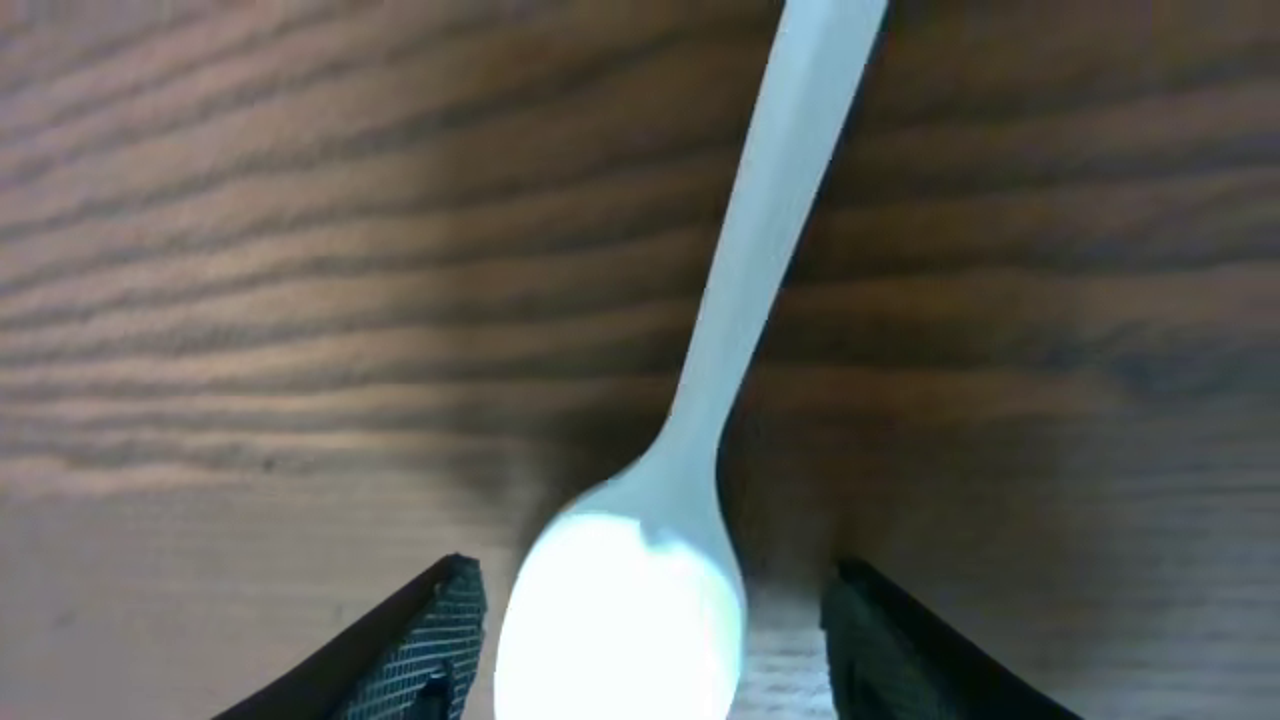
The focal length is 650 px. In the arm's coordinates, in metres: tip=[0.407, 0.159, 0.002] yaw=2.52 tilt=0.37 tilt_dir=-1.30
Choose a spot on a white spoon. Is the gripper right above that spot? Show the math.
White spoon: pixel (625, 629)
Spot straight below the gripper: (637, 591)
Error right in the picture ≈ 0.000 m
Error up in the picture ≈ -0.003 m
Picture right, in the arm's axes = (cos(yaw), sin(yaw)) = (cos(2.52), sin(2.52)) = (-0.813, 0.582)
Picture up, in the arm's axes = (-sin(yaw), cos(yaw)) = (-0.582, -0.813)
Move = error right × picture right + error up × picture up = 0.000 × (-0.813, 0.582) + (-0.003) × (-0.582, -0.813) = (0.002, 0.002) m
New position = tip + move = (0.407, 0.159) + (0.002, 0.002) = (0.409, 0.161) m
Length of the move = √(0.002² + 0.002²) = 0.003 m
Lined up (within 0.02 m)? 0.003 < 0.02, so yes
